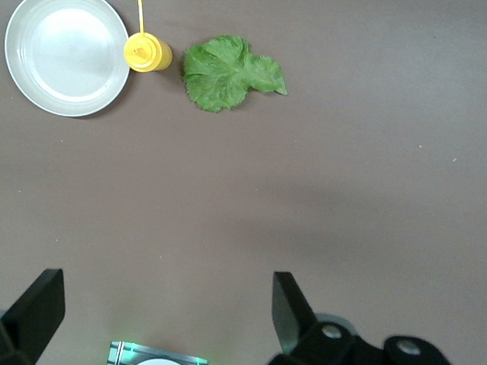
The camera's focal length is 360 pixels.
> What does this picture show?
It shows a tabletop seen from a robot gripper's camera, with a few kitchen-style items and a leaf on it.
> Break down the path from the hand to the yellow squeeze bottle seen at (147, 51) into its three gripper-frame parts. (in inches)
1.7 left, 5.8 up, 11.1 forward
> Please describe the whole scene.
A plain grayish-brown surface holds a pale round plate, a yellow squeeze bottle and a green leaf near the top left. Black gripper parts come in from the bottom corners. Between them, a partly visible object with teal and white colouring sits at the bottom edge.
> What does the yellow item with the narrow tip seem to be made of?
It seems to be made of plastic.
